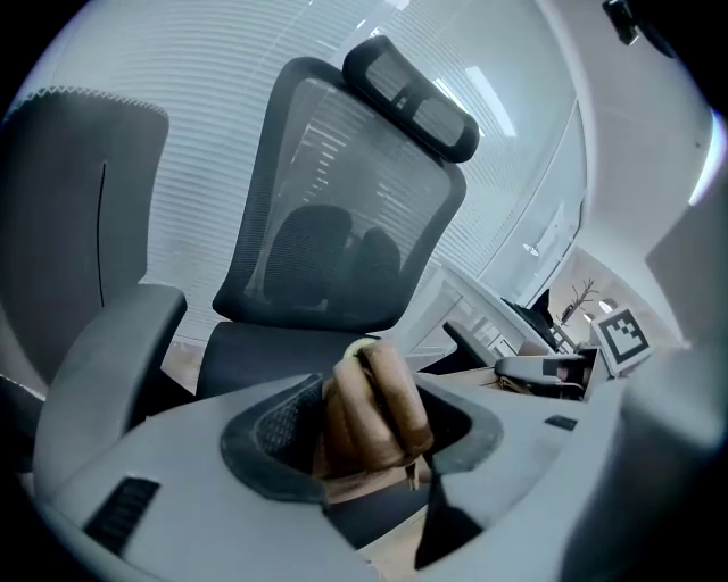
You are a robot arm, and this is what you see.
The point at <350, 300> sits 42.6cm from the camera.
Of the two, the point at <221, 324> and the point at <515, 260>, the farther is the point at <515, 260>.
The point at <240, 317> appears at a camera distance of 33.0cm.
